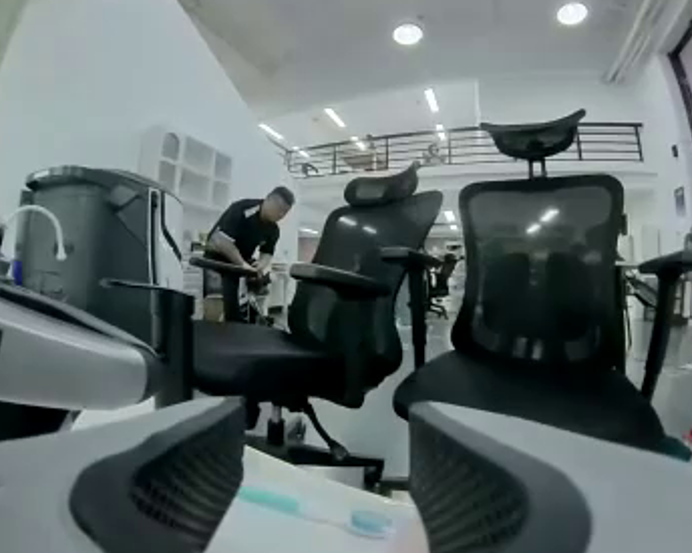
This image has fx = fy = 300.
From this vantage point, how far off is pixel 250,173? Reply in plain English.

3.58 m.

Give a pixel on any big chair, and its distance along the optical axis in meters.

538,288, 0.82 m

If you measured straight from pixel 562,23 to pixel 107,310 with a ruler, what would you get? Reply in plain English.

~7.20 m

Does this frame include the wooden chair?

no

